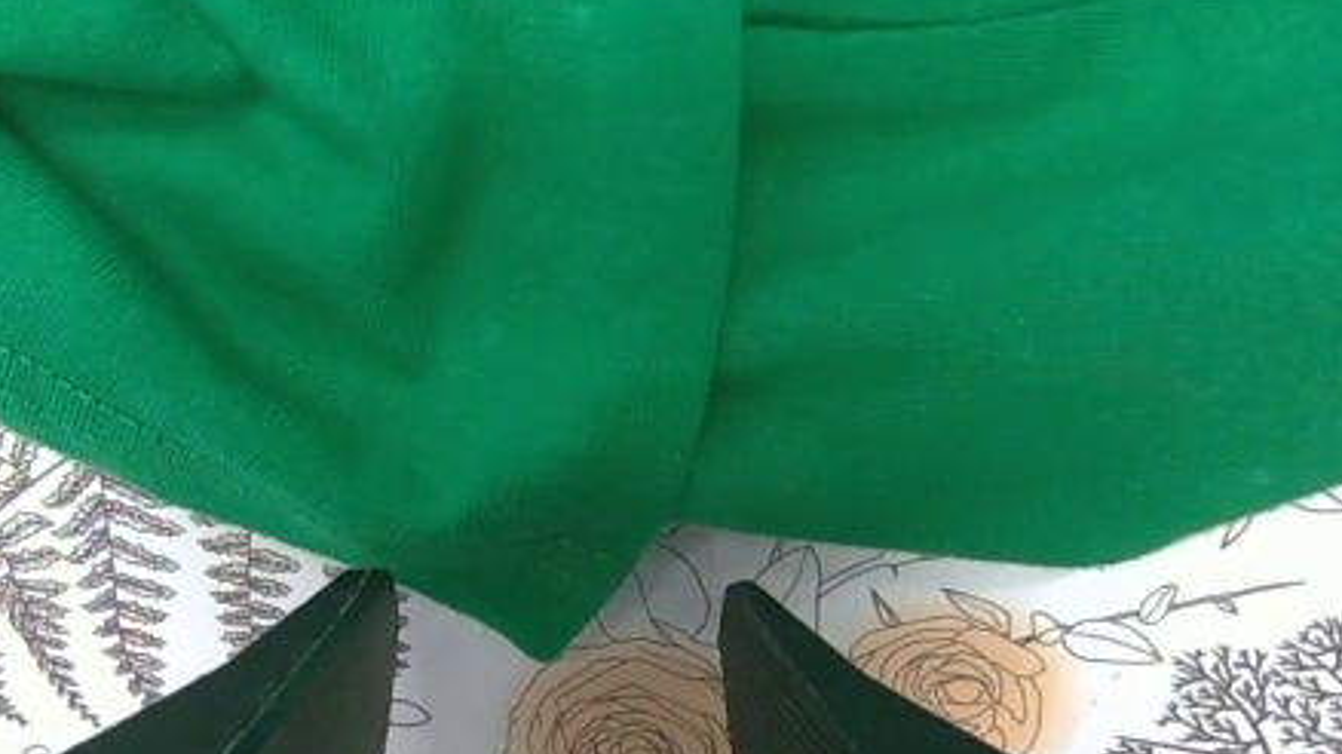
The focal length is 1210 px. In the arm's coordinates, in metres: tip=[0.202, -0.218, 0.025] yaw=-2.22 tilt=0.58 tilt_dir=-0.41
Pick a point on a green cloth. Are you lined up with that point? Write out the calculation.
Green cloth: pixel (476, 151)
Spot straight below the gripper: (547, 607)
Error right in the picture ≈ -0.005 m
Error up in the picture ≈ 0.056 m
Picture right, in the arm's axes = (cos(yaw), sin(yaw)) = (cos(-2.22), sin(-2.22)) = (-0.605, -0.797)
Picture up, in the arm's axes = (-sin(yaw), cos(yaw)) = (0.797, -0.605)
Move = error right · picture right + error up · picture up = -0.005 · (-0.605, -0.797) + 0.056 · (0.797, -0.605) = (0.048, -0.030) m
New position = tip + move = (0.202, -0.218) + (0.048, -0.030) = (0.250, -0.248) m
Distance to move = √(0.048² + (-0.030)²) = 0.057 m
Lined up (within 0.02 m)? 0.057 ≥ 0.02, so no
